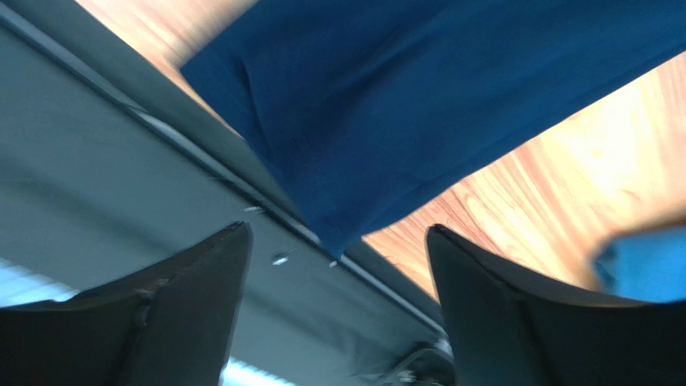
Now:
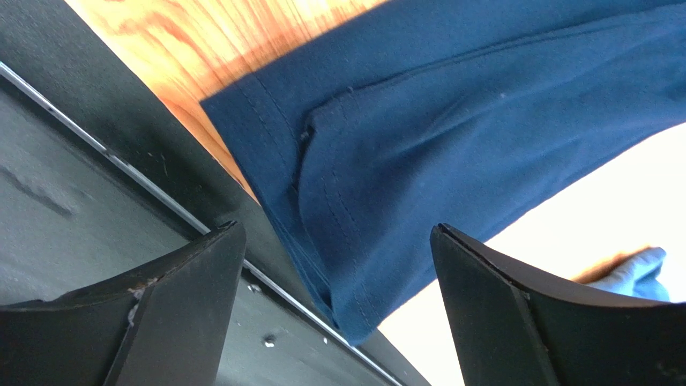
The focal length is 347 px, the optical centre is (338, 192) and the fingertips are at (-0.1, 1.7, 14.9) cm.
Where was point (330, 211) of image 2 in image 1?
[292, 138]
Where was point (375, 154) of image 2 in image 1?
[318, 89]
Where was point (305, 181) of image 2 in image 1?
[261, 117]
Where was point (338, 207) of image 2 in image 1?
[297, 135]
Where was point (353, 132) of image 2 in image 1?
[286, 75]
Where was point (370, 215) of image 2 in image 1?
[327, 139]
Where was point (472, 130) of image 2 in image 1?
[422, 56]
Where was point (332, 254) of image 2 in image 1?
[293, 173]
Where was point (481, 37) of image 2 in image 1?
out of view
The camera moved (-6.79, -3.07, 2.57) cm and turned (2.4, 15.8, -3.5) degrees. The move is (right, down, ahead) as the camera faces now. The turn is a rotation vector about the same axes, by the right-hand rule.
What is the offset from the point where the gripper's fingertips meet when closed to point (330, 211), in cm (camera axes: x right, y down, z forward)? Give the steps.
Same point in image 1: (292, 138)
Lens distortion: small
Without the rotation = (292, 138) rotated by (-2.4, -15.8, 3.5) degrees = (192, 143)
Parallax in x = 192 − 330 = -138 px
Pixels from centre = 192 − 338 = -146 px
Depth = (focal length × move right − pixels from centre × move ahead) / parallax = (347 × (-6.79) − (-146) × 2.57) / (-138) = (-2356.13 − (-375.22)) / (-138) = -1980.91 / (-138) = 14.4 cm
Right of the camera = (x − centre x) × depth / focal length = (330 − 338) × 14.4 / 347 = -0.3 cm
Down from the camera = (y − centre y) × depth / focal length = (211 − 192) × 14.4 / 347 = 0.8 cm
From the fingertips = (right, down, depth) − fingertips = (-0.3, 0.8, 14.4) − (-0.1, 1.7, 14.9) = (-0.2, -0.9, -0.5) cm
If I closed now, would that point be between the fingertips? maybe
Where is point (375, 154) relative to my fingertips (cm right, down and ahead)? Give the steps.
Same point in image 1: (318, 89)
Lens distortion: small
Without the rotation = (318, 89) rotated by (-2.4, -15.8, 3.5) degrees = (225, 96)
Parallax in x = 225 − 375 = -150 px
Pixels from centre = 225 − 338 = -113 px
Depth = (focal length × move right − pixels from centre × move ahead) / parallax = (347 × (-6.79) − (-113) × 2.57) / (-150) = (-2356.13 − (-290.41)) / (-150) = -2065.72 / (-150) = 13.8 cm
Right of the camera = (x − centre x) × depth / focal length = (375 − 338) × 13.8 / 347 = 1.5 cm
Down from the camera = (y − centre y) × depth / focal length = (154 − 192) × 13.8 / 347 = -1.5 cm
From the fingertips = (right, down, depth) − fingertips = (1.5, -1.5, 13.8) − (-0.1, 1.7, 14.9) = (1.6, -3.2, -1.1) cm
If I closed now, would that point be between the fingertips? no
